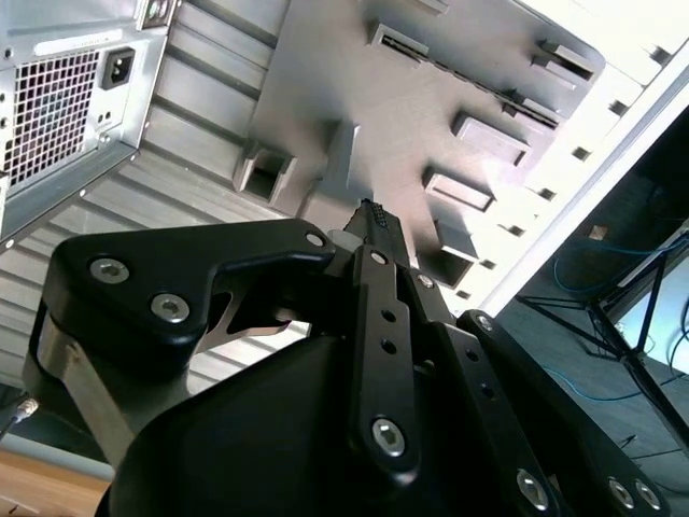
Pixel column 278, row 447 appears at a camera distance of 6 cm.
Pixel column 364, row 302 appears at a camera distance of 10 cm.
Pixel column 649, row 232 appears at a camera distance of 126 cm.
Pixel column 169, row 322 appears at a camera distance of 7 cm.
